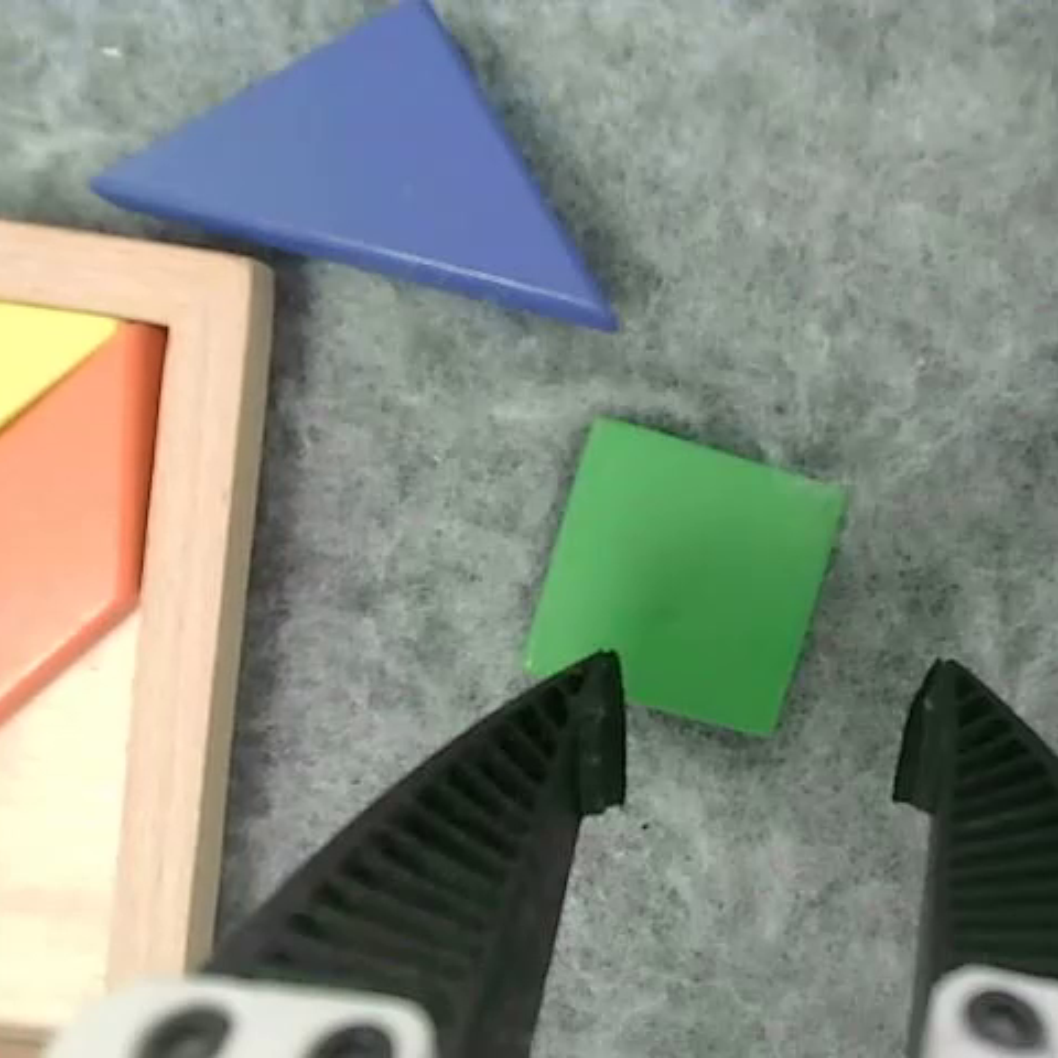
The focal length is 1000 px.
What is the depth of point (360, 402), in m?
0.145
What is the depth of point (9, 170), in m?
0.140
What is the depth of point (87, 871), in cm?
14.6
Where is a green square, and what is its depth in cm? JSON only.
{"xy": [686, 576], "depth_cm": 13.9}
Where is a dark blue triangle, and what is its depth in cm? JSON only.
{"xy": [373, 162], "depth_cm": 13.2}
